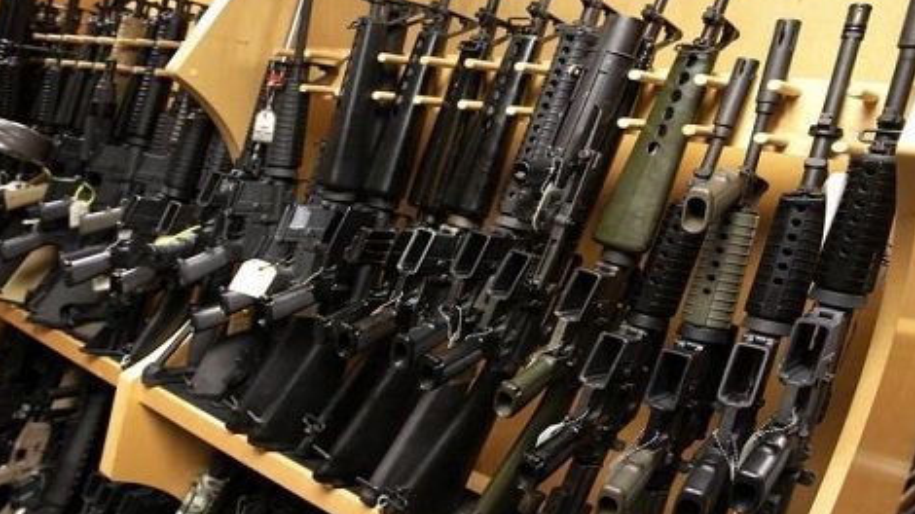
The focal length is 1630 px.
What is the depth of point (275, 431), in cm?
251.6
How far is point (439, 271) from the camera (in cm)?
245.2
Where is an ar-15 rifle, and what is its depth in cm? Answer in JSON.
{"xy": [250, 183], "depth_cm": 282.2}
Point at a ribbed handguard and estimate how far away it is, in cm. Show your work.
Pixel: (655, 156)
Edge pixels: (618, 248), (699, 49)
Span in the image = sqrt((699 - 618)^2 + (248 - 49)^2) = 215 px
Real span: about 30.4 cm
Distance = focal length * real span / span in the image = 1630 * 30.4 / 215 = 230.5 cm
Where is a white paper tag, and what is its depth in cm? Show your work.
Pixel: (834, 197)
Edge pixels: (824, 242), (838, 174)
Span in the image = sqrt((838 - 824)^2 + (242 - 174)^2) = 69 px
Real span: about 9.1 cm
Distance = focal length * real span / span in the image = 1630 * 9.1 / 69 = 215.0 cm
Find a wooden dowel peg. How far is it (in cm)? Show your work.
Pixel: (316, 55)
Edge pixels: (275, 53), (347, 57)
Span in the image = sqrt((347 - 275)^2 + (57 - 53)^2) = 72 px
Real span: about 12.9 cm
Distance = focal length * real span / span in the image = 1630 * 12.9 / 72 = 292.0 cm
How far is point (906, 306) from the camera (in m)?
2.00
